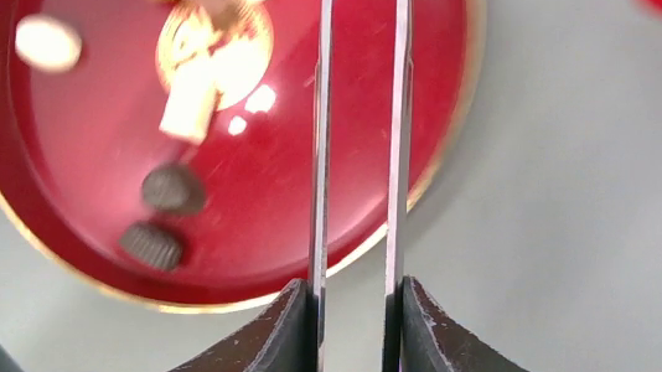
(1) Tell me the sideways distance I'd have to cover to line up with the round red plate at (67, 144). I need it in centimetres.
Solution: left 18.1
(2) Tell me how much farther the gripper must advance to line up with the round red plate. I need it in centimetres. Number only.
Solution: 14.9
